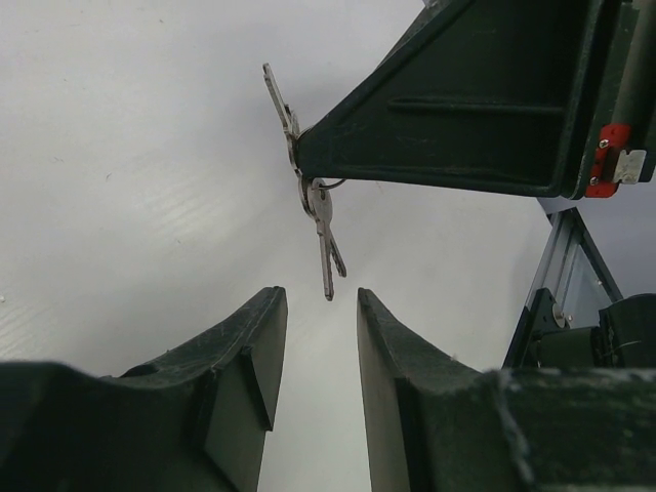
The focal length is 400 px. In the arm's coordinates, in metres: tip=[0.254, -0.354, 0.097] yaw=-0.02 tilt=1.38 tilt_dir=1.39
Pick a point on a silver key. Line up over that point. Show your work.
Silver key: pixel (320, 202)
Where the gripper would land: (217, 334)
Error right in the picture ≈ -0.014 m, after correcting for the viewing angle (in raw pixels, the point is right of the landing spot)
Error up in the picture ≈ 0.027 m
Picture right, in the arm's axes = (cos(yaw), sin(yaw)) = (cos(-0.02), sin(-0.02)) = (1.000, -0.020)
Picture up, in the arm's axes = (-sin(yaw), cos(yaw)) = (0.020, 1.000)
Move = error right × picture right + error up × picture up = -0.014 × (1.000, -0.020) + 0.027 × (0.020, 1.000) = (-0.013, 0.027) m
Goal = tip + move = (0.254, -0.354) + (-0.013, 0.027) = (0.241, -0.327) m
Distance to move = √((-0.013)² + 0.027²) = 0.030 m
Already lined up (within 0.02 m)? 0.030 ≥ 0.02, so no
